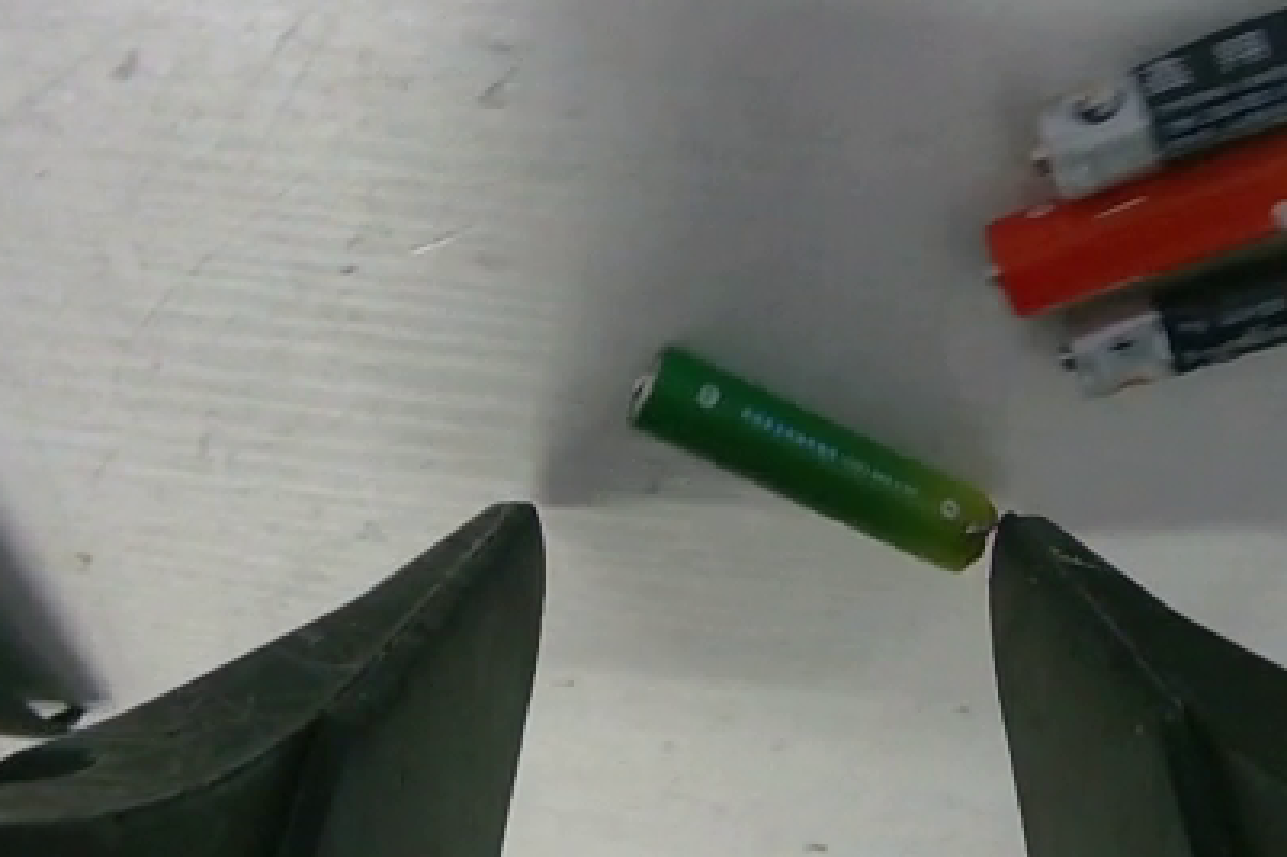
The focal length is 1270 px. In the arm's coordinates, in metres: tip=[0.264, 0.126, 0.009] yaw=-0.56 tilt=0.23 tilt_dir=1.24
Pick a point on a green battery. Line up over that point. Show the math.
Green battery: pixel (813, 463)
Going straight down, the gripper lands at: (764, 500)
Error right in the image ≈ 0.006 m
Error up in the image ≈ 0.012 m
Image right, in the arm's axes = (cos(yaw), sin(yaw)) = (cos(-0.56), sin(-0.56)) = (0.847, -0.531)
Image up, in the arm's axes = (-sin(yaw), cos(yaw)) = (0.531, 0.847)
Move = error right × image right + error up × image up = 0.006 × (0.847, -0.531) + 0.012 × (0.531, 0.847) = (0.011, 0.007) m
New position = tip + move = (0.264, 0.126) + (0.011, 0.007) = (0.275, 0.133) m
Distance to move = √(0.011² + 0.007²) = 0.013 m
Lined up to begin with (within 0.02 m)? 0.013 < 0.02, so yes
